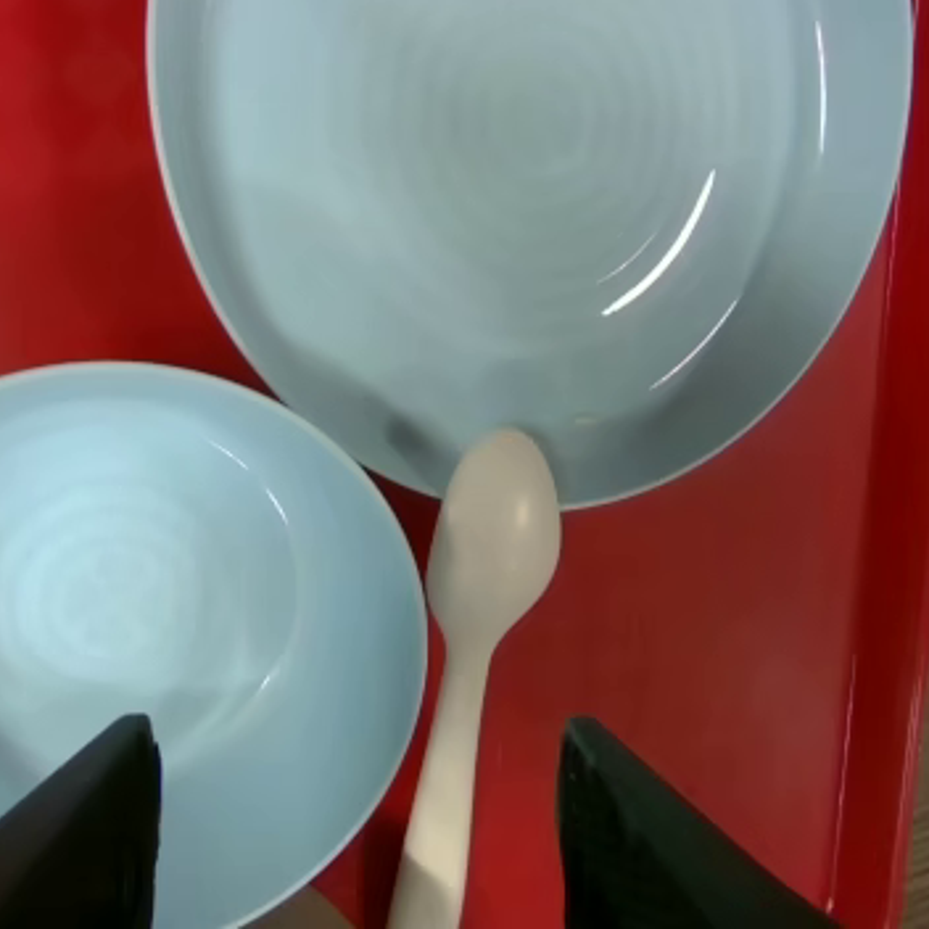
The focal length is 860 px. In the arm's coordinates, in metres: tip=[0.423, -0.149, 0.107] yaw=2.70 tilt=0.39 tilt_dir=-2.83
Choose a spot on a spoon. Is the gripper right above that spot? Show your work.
Spoon: at (497, 529)
Where the gripper would land: (220, 508)
Offset right in the image ≈ 0.058 m
Offset up in the image ≈ 0.000 m
Image right, in the arm's axes = (cos(yaw), sin(yaw)) = (cos(2.70), sin(2.70)) = (-0.904, 0.427)
Image up, in the arm's axes = (-sin(yaw), cos(yaw)) = (-0.427, -0.904)
Move = offset right · image right + offset up · image up = 0.058 · (-0.904, 0.427) + 0.000 · (-0.427, -0.904) = (-0.052, 0.025) m
Goal = tip + move = (0.423, -0.149) + (-0.052, 0.025) = (0.371, -0.124) m
Distance to move = √((-0.052)² + 0.025²) = 0.058 m
Lined up (within 0.02 m)? 0.058 ≥ 0.02, so no
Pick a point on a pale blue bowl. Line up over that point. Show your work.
Pale blue bowl: at (104, 547)
Where the gripper would land: (220, 508)
Offset right in the image ≈ -0.027 m
Offset up in the image ≈ -0.007 m
Image right, in the arm's axes = (cos(yaw), sin(yaw)) = (cos(2.70), sin(2.70)) = (-0.904, 0.427)
Image up, in the arm's axes = (-sin(yaw), cos(yaw)) = (-0.427, -0.904)
Move = offset right · image right + offset up · image up = -0.027 · (-0.904, 0.427) + (-0.007) · (-0.427, -0.904) = (0.027, -0.005) m
Goal = tip + move = (0.423, -0.149) + (0.027, -0.005) = (0.450, -0.154) m
Distance to move = √(0.027² + (-0.005)²) = 0.027 m
Lined up to begin with (within 0.02 m)? 0.027 ≥ 0.02, so no
